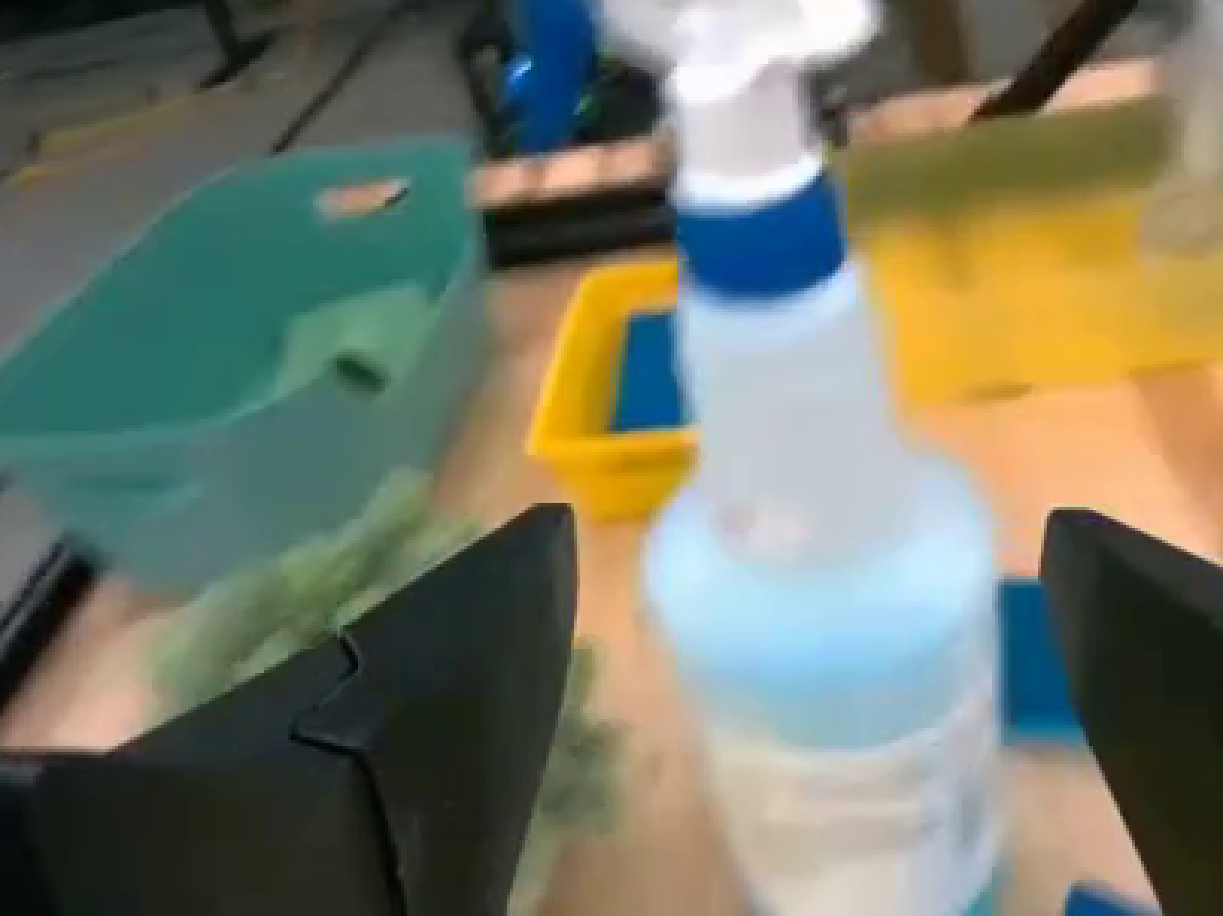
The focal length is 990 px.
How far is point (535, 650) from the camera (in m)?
0.09
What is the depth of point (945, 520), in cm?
21.4
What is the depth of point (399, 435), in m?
0.47
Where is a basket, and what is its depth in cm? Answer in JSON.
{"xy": [195, 456], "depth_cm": 39.4}
